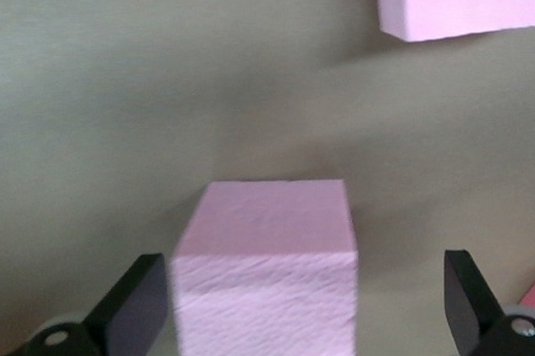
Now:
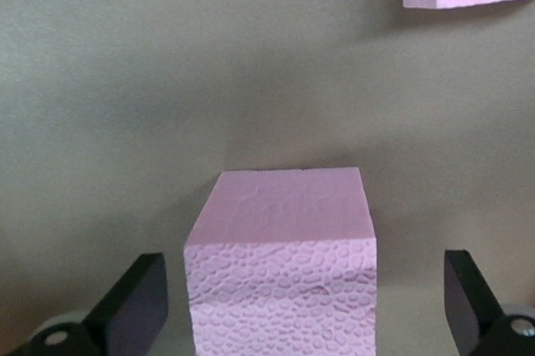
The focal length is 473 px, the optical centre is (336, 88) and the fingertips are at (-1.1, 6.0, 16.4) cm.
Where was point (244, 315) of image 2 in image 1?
[229, 322]
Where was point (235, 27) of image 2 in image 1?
[220, 51]
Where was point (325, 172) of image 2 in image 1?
[309, 184]
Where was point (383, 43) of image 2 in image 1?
[362, 65]
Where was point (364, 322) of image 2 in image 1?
[342, 332]
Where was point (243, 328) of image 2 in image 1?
[228, 335]
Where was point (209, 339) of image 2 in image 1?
[195, 345]
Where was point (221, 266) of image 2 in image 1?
[209, 276]
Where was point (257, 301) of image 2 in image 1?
[242, 310]
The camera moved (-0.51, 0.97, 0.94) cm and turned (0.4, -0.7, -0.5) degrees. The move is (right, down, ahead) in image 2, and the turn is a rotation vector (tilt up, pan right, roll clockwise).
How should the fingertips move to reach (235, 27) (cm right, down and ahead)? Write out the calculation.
Match in image 1: (220, 51)
Lens distortion: small
Without the rotation = (220, 51) rotated by (-0.4, 0.7, 0.5) degrees = (226, 53)
Shift in y = 53 - 27 = 26 px
Pixels from centre = 53 - 88 = -35 px
Depth = (focal length * move down - pixels from centre * move ahead) / shift = (473 * 0.97 - (-35) * 0.94) / 26 = (458.81 - (-32.9)) / 26 = 491.71 / 26 = 18.9 cm
Right of the camera = (x - centre x) * depth / focal length = (235 - 336) * 18.9 / 473 = -4.0 cm
Down from the camera = (y - centre y) * depth / focal length = (27 - 88) * 18.9 / 473 = -2.4 cm
Offset = (right, down, depth) - fingertips = (-4.0, -2.4, 18.9) - (-1.1, 6.0, 16.4) = (-2.9, -8.4, 2.5) cm
If I closed now, would that point be between the fingertips? no
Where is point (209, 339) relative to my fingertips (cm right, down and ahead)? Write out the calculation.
Match in image 1: (195, 345)
Lens distortion: small, but the point shifts too little to triangulate reliably
Depth by eye ≈ 14.9 cm
Right of the camera = (x - centre x) * depth / focal length = (209 - 336) * 14.9 / 473 = -4.0 cm
Down from the camera = (y - centre y) * depth / focal length = (339 - 88) * 14.9 / 473 = 7.9 cm
Offset = (right, down, depth) - fingertips = (-4.0, 7.9, 14.9) - (-1.1, 6.0, 16.4) = (-2.9, 1.9, -1.5) cm
If I closed now, would that point be between the fingertips? maybe
